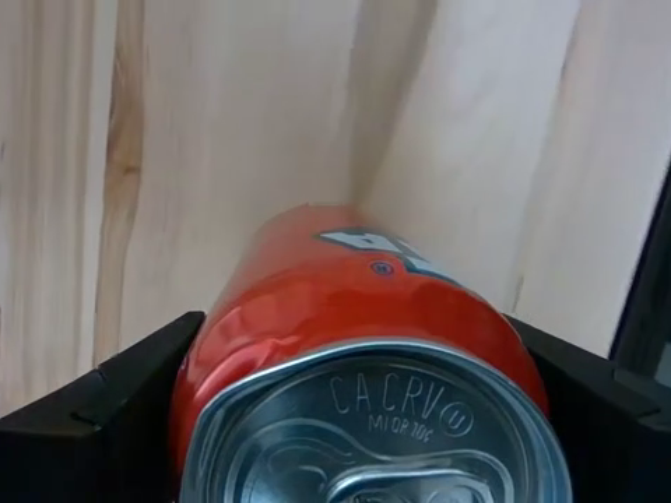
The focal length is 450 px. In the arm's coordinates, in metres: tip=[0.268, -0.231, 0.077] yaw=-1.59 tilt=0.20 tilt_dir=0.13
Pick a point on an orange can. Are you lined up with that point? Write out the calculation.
Orange can: pixel (361, 329)
Where the gripper would land: (342, 334)
Offset right in the picture ≈ 0.000 m
Offset up in the picture ≈ 0.017 m
Picture right, in the arm's axes = (cos(yaw), sin(yaw)) = (cos(-1.59), sin(-1.59)) = (-0.019, -1.000)
Picture up, in the arm's axes = (-sin(yaw), cos(yaw)) = (1.000, -0.019)
Move = offset right × picture right + offset up × picture up = 0.000 × (-0.019, -1.000) + 0.017 × (1.000, -0.019) = (0.017, 0.000) m
Goal = tip + move = (0.268, -0.231) + (0.017, 0.000) = (0.285, -0.231) m
Distance to move = √(0.017² + 0.000²) = 0.017 m
Lined up (within 0.02 m)? 0.017 < 0.02, so yes
